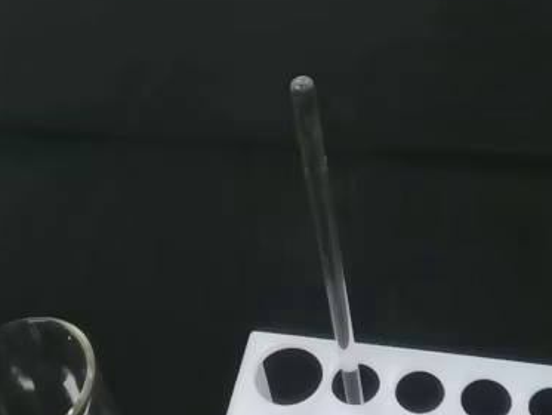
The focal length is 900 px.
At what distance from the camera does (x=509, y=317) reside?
51.8 cm

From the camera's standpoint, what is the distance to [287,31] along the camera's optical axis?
72.3 centimetres

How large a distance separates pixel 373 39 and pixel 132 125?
0.652 feet

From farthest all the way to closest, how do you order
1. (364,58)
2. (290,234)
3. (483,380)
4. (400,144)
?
1. (364,58)
2. (400,144)
3. (290,234)
4. (483,380)

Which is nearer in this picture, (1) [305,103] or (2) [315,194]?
(1) [305,103]

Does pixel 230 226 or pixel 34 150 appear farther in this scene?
pixel 34 150

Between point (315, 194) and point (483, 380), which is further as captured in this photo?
point (483, 380)

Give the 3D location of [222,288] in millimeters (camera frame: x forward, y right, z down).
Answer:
(557, -32, 49)

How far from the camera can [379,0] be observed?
73.7 centimetres

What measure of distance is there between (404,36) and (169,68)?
0.611 feet

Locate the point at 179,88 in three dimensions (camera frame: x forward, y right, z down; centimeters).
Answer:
(68.9, -7.3, -9.1)

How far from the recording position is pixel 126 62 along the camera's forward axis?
2.355 ft

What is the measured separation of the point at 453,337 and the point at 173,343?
0.161 metres

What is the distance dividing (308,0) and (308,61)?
3.16 inches

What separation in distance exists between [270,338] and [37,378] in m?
0.117

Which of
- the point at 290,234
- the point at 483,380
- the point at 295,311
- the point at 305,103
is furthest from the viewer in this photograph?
the point at 290,234

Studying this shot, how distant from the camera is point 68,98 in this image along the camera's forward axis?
696 millimetres

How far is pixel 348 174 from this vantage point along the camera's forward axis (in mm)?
609

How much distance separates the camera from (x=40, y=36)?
0.755 meters

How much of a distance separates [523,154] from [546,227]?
65 millimetres

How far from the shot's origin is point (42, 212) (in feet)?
2.025

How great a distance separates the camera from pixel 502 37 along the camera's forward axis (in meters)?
0.687

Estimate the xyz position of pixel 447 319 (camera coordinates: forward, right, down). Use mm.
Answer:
(522, 99, 65)
